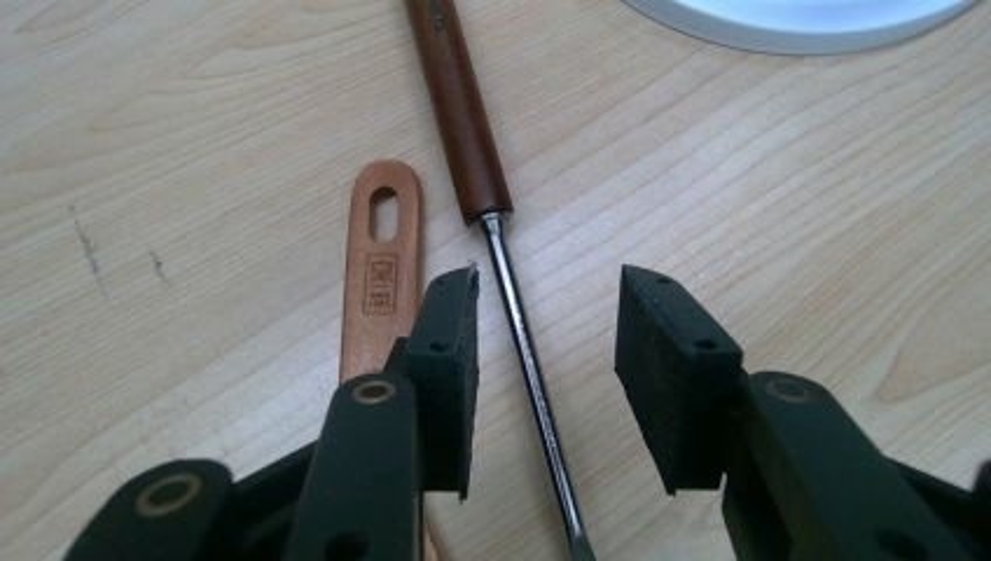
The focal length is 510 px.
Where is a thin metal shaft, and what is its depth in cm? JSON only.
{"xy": [489, 223], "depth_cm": 16.6}
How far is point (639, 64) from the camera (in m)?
0.19
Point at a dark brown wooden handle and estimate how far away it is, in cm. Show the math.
Location: (456, 97)
Edge pixels: (435, 113), (480, 100)
Size in pixels = √((480 - 435)² + (113 - 100)²) = 47 px
True size ≈ 1.6 cm
Distance = focal length · true size / size in pixels = 510 · 1.6 / 47 = 17.4 cm
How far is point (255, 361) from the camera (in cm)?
17.3
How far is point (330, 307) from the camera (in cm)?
17.6
